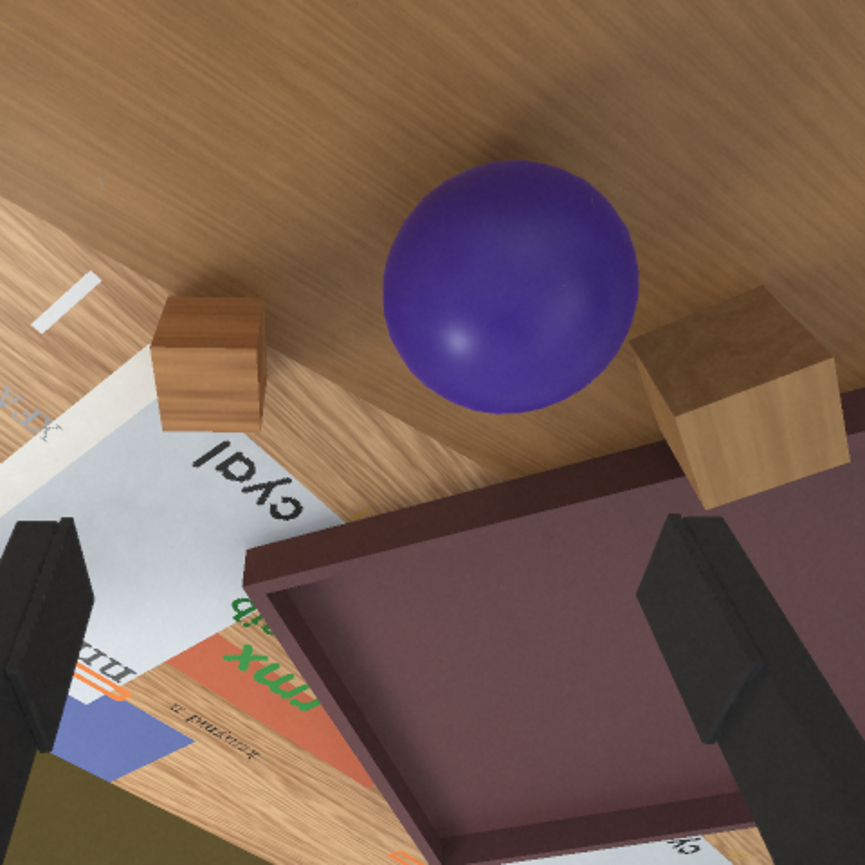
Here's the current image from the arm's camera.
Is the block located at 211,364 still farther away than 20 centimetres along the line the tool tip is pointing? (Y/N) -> N
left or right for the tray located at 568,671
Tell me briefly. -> I'm going with right.
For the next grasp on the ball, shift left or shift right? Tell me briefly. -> Right, that's it.
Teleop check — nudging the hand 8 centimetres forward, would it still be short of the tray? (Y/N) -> Y
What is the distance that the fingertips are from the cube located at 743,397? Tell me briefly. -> The cube located at 743,397 is 15.0 centimetres away.
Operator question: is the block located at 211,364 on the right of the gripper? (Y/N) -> N
